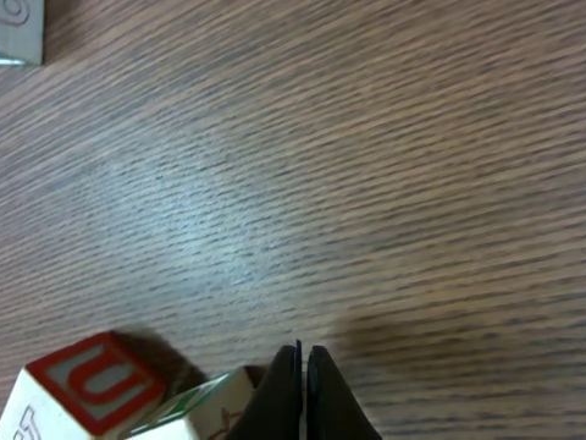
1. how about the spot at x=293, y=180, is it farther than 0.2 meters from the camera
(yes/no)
no
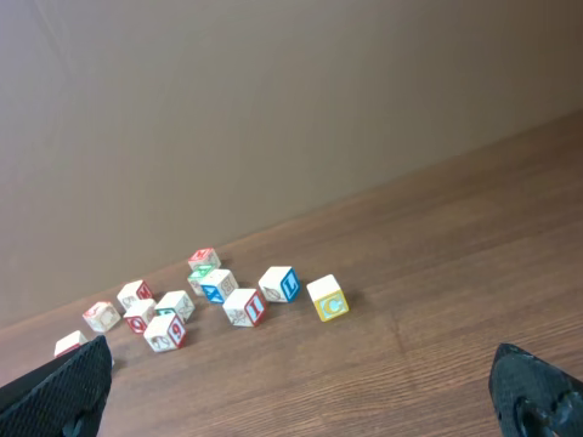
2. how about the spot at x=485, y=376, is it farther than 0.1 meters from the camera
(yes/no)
yes
